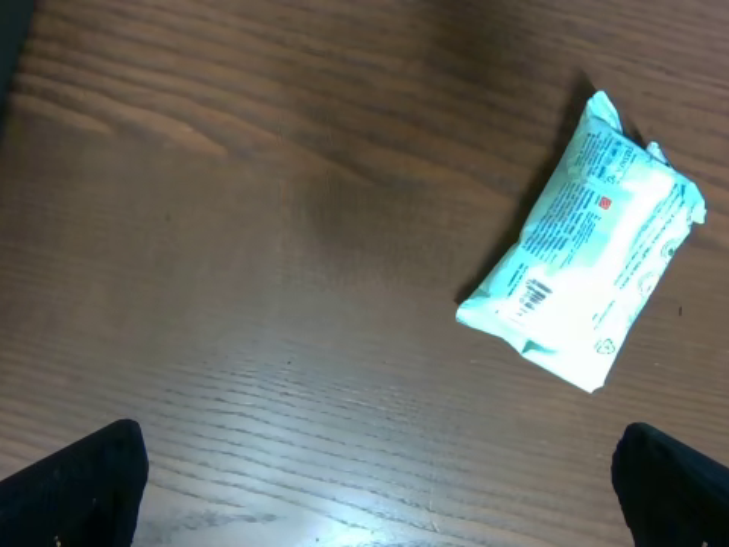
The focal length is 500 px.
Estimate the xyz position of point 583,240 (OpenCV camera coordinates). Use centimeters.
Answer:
(10.4, -1.6, 23.1)

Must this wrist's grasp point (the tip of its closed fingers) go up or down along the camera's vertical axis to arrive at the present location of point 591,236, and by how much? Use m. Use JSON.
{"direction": "up", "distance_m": 0.052}

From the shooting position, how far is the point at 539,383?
263 mm

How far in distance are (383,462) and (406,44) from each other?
0.734 feet

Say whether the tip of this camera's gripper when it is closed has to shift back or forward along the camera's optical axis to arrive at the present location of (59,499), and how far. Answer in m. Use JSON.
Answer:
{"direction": "back", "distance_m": 0.020}

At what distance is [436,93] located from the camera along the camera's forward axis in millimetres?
264

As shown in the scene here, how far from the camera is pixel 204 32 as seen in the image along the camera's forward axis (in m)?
0.262

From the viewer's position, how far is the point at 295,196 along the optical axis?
26.2 centimetres

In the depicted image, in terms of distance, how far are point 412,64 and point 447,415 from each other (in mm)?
189

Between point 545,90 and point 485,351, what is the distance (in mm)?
145

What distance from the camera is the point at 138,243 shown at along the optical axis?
26.1 centimetres

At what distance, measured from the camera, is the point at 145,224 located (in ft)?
0.856

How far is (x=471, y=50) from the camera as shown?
26.4cm

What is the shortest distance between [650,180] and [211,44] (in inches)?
9.12

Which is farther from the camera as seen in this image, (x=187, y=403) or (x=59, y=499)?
(x=187, y=403)

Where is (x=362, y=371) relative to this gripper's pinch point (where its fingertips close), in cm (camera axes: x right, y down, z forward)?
(-0.3, 1.8, 16.7)

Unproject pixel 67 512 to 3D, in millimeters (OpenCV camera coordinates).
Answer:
(-46, 37, 77)

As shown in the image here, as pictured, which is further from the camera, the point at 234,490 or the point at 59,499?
the point at 234,490

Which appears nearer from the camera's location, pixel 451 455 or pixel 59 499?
pixel 59 499

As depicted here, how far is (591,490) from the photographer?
0.264 meters

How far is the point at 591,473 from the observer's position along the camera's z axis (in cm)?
26.4

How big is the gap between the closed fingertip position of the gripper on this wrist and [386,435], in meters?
0.175

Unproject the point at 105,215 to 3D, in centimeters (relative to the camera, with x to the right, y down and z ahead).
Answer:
(-13.6, -3.1, 26.1)

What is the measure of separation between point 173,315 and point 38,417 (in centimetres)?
8.8

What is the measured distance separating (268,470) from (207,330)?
0.080 meters
